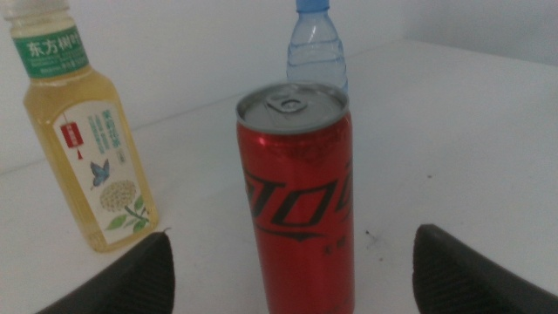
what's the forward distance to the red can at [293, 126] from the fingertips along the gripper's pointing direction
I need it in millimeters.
66 millimeters

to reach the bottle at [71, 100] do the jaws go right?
no

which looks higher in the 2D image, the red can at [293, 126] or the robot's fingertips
the red can at [293, 126]

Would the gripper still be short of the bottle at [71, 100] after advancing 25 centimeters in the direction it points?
no

